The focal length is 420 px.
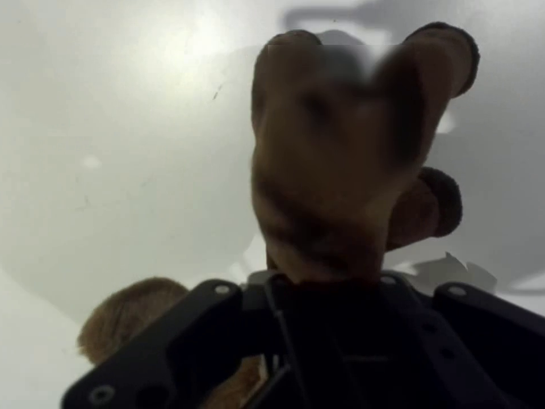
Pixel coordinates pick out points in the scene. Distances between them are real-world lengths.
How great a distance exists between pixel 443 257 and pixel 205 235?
168 millimetres

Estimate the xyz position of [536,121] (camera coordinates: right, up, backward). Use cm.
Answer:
(15.6, 4.9, -26.1)

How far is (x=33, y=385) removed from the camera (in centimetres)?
38.6

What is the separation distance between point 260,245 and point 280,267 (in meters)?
0.17

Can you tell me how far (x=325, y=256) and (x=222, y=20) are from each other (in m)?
0.18

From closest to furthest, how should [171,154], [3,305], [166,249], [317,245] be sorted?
[317,245] → [171,154] → [166,249] → [3,305]

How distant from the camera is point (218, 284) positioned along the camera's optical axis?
0.12 meters

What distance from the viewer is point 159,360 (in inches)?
3.56

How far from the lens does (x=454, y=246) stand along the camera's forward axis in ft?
0.97

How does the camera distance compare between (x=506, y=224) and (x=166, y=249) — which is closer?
(x=506, y=224)

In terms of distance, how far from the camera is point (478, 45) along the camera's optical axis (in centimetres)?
24.7

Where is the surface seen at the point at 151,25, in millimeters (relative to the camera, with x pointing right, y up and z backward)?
(-75, 111, -253)

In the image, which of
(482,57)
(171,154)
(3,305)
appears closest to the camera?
(482,57)

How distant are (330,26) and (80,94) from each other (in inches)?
6.59

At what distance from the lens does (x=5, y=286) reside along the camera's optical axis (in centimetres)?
34.1

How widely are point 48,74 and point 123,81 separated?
0.05 m

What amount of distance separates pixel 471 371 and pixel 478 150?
21.6 centimetres

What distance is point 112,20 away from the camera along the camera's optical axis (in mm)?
254

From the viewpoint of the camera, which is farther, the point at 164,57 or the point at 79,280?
the point at 79,280

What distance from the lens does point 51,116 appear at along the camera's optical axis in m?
0.28

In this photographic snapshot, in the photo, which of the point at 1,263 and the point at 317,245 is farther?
the point at 1,263

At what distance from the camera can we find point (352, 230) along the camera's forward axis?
0.12 metres

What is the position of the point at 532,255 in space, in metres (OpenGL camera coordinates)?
(0.174, -0.034, -0.294)
